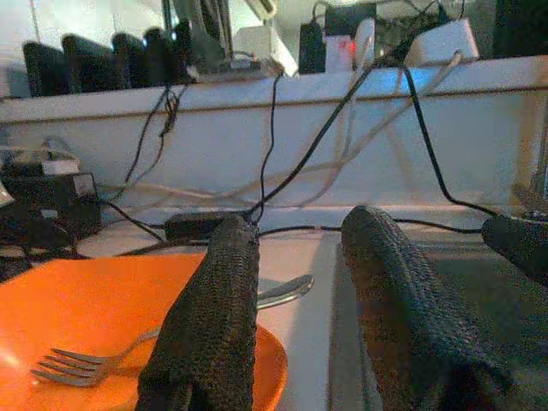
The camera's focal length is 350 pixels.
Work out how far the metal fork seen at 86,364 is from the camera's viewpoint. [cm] around 22.3 cm
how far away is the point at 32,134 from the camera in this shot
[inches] around 23.7 in
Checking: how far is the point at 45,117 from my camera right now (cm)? around 57.5 cm
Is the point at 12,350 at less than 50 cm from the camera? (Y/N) Y
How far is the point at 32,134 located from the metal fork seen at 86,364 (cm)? around 54.2 cm
